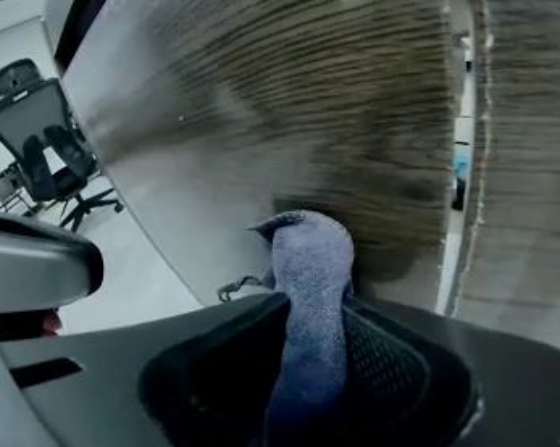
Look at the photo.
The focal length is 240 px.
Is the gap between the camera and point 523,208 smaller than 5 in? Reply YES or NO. YES
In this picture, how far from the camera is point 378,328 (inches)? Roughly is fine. approx. 3 in
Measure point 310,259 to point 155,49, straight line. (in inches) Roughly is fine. approx. 5 in
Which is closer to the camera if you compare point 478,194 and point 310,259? point 478,194
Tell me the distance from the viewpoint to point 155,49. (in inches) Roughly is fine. approx. 4 in
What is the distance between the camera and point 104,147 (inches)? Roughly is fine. approx. 9 in
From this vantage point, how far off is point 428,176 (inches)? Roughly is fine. approx. 3 in
